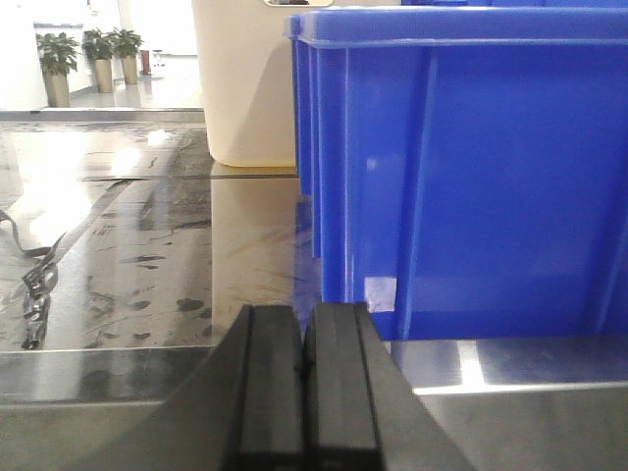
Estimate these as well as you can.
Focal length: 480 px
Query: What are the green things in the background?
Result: potted plants
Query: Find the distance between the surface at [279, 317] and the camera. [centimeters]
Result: ~10.2 cm
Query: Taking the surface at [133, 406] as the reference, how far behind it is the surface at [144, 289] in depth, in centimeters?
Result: ~11.5 cm
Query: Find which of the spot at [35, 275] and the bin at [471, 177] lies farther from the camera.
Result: the spot at [35, 275]
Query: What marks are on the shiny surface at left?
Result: dark smudges and spots
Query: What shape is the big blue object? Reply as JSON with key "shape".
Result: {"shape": "rectangular box"}
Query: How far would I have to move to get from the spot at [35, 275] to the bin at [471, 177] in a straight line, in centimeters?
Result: ~28.6 cm
